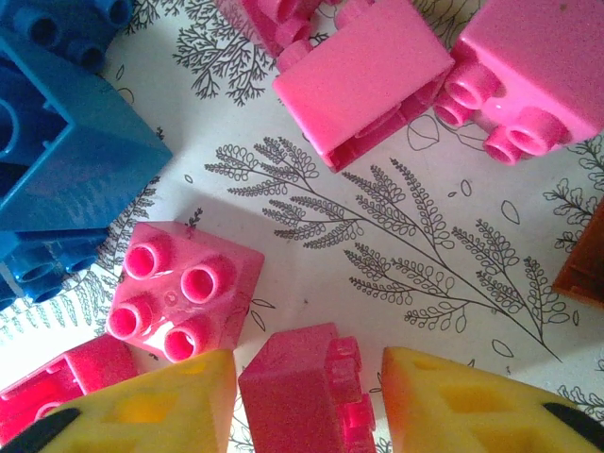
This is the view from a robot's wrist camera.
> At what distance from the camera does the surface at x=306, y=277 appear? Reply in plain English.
The surface at x=306, y=277 appears at a camera distance of 10.7 centimeters.
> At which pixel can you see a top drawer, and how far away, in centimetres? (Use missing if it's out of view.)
missing
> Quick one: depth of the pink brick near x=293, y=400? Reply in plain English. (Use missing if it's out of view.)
From the lens, the pink brick near x=293, y=400 is about 7.4 centimeters away.
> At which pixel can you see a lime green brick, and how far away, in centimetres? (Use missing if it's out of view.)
missing
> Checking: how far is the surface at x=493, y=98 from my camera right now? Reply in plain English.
From the lens, the surface at x=493, y=98 is about 7.8 centimeters away.
